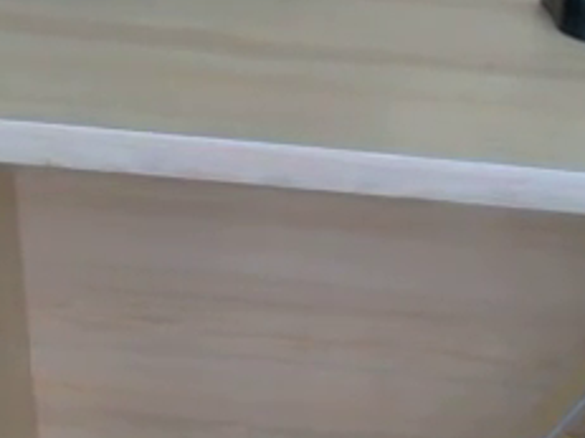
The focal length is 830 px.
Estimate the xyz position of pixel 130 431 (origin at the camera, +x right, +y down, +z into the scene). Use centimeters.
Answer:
(-21.7, 28.4, 107.4)

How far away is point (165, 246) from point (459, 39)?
1.687 ft

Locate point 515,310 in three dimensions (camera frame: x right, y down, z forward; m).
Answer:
(0.256, 0.108, 0.980)

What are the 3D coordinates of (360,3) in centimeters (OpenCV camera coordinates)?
(4.0, -12.8, 52.7)

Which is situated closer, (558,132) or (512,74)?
(558,132)

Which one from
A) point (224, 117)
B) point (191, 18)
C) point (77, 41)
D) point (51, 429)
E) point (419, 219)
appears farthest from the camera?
point (51, 429)

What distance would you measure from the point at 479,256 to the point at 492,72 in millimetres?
522

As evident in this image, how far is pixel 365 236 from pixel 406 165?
23.17 inches

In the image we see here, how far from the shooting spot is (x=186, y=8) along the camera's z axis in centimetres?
48.3

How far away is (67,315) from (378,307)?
1.206 ft

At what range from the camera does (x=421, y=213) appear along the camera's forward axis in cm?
91.7

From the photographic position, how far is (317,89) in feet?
1.305

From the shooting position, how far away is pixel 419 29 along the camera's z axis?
49.9 cm

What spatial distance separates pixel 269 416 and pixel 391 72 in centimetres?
71.5

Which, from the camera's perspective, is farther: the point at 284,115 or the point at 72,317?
the point at 72,317

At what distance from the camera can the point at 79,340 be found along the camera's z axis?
99.0 centimetres

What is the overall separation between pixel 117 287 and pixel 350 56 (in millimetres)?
582

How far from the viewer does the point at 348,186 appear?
1.127 feet

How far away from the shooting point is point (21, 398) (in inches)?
38.21

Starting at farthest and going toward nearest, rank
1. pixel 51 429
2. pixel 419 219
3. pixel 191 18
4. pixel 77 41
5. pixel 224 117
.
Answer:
pixel 51 429, pixel 419 219, pixel 191 18, pixel 77 41, pixel 224 117

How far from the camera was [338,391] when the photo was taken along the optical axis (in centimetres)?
104.0

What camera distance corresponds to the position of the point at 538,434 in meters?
1.079

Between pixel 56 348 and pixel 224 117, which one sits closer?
pixel 224 117
